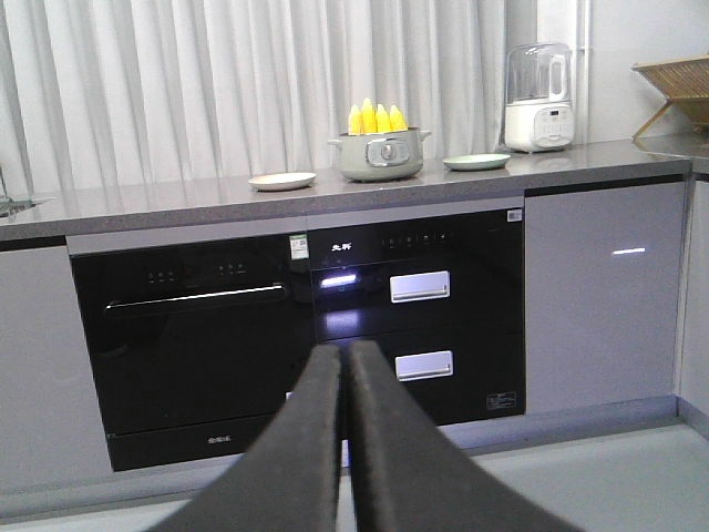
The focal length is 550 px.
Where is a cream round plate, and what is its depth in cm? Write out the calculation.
Location: (294, 180)
Endpoints: (252, 184), (314, 179)
Size in the image = sqrt((314 - 252)^2 + (184 - 179)^2) = 62 px
True size: about 17.1 cm
Depth = focal length * true size / size in the image = 550 * 17.1 / 62 = 151.7 cm
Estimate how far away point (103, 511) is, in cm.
150.4
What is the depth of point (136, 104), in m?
1.885
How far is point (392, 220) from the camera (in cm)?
143.3
